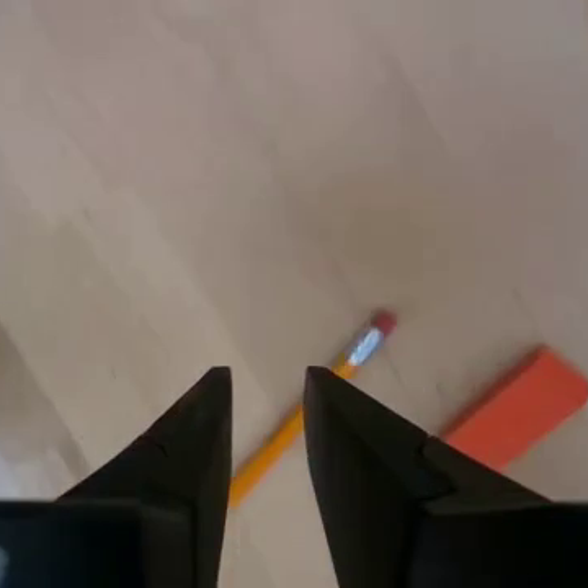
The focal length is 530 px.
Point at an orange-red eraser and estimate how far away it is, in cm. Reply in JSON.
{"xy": [543, 392], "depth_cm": 16.5}
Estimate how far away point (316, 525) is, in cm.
21.1
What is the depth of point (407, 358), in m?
0.181
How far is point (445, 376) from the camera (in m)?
0.179
